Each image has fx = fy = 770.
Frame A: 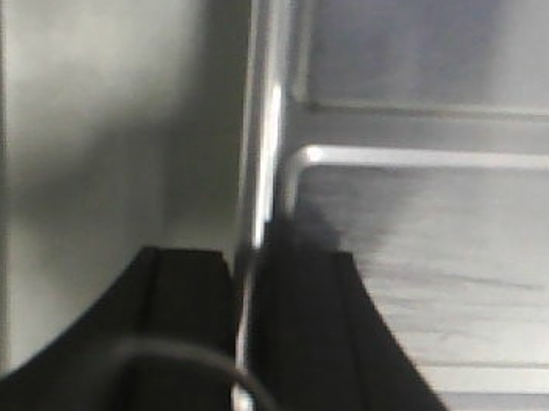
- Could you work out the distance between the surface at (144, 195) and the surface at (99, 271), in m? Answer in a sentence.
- They're about 0.017 m apart.
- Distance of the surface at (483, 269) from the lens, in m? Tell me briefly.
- 0.140 m, roughly.
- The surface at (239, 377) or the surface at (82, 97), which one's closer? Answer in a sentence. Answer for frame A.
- That would be the surface at (239, 377).
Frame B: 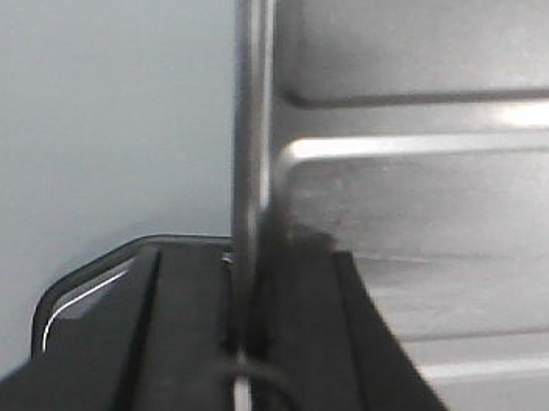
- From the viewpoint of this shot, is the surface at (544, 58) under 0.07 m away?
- No
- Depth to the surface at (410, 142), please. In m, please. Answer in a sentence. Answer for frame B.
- The camera is 0.147 m from the surface at (410, 142).
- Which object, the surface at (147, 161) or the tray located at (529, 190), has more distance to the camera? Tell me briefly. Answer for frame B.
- Looks like the surface at (147, 161).
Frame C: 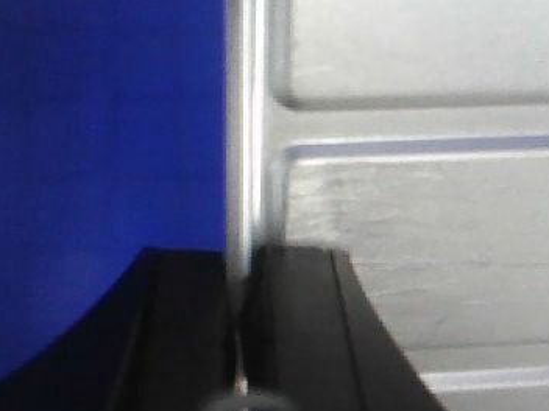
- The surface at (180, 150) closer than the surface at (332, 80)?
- No
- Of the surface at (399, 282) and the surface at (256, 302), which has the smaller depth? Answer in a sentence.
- The surface at (256, 302) is closer.
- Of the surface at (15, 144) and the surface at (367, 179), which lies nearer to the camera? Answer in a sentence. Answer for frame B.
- The surface at (367, 179) is closest.
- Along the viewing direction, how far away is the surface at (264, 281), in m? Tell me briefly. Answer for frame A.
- Maybe 0.113 m.
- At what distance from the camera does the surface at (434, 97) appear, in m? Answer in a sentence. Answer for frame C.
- Its depth is about 0.125 m.
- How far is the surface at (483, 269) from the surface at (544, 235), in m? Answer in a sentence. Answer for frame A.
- I'd say 0.012 m.
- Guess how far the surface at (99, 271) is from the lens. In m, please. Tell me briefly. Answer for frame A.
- 0.139 m, roughly.
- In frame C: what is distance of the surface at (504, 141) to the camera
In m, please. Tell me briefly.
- Looks like 0.131 m.
